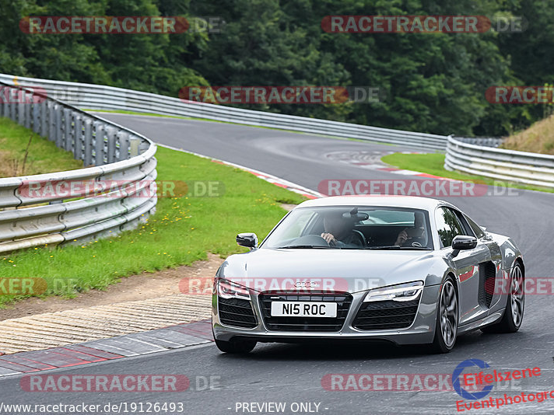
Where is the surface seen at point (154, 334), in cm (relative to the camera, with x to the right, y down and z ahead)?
(-110, 115, 1764)

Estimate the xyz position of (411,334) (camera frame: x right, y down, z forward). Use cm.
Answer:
(102, 97, 1494)

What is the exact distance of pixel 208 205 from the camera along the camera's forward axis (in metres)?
36.1

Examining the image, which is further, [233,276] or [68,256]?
[68,256]

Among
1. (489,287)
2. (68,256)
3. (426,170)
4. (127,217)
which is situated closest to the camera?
(489,287)

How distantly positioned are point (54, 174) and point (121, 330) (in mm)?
6877

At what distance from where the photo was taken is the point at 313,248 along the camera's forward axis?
55.3ft

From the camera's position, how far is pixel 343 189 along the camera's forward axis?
153 feet

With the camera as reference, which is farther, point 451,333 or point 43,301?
point 43,301

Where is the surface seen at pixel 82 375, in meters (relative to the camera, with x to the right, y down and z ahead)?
(-1.42, 1.23, 14.30)

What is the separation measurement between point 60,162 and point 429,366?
27851 mm

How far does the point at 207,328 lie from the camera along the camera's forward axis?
18.6 metres

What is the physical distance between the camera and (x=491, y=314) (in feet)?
58.6

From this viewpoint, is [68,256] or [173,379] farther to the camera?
[68,256]

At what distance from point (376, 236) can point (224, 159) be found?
39687 mm

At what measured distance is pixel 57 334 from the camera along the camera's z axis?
17282 millimetres

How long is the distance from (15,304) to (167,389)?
6654mm

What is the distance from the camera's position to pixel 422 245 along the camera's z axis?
661 inches

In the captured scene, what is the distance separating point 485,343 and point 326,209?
1.94m

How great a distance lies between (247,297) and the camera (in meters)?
15.3

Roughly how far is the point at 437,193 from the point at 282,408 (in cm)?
3494

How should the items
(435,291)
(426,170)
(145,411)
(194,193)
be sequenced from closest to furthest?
(145,411), (435,291), (194,193), (426,170)

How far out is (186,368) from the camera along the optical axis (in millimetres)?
14875
